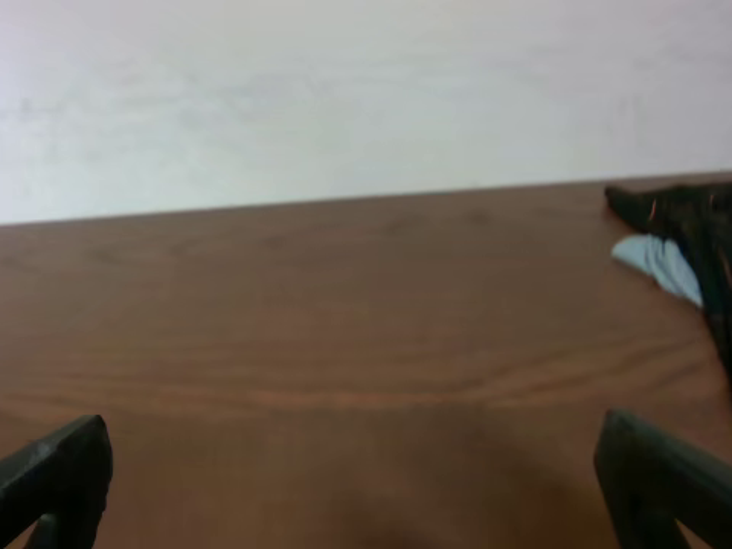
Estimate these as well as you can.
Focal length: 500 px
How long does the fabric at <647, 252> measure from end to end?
7.2 centimeters
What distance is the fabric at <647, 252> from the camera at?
41.1 centimeters
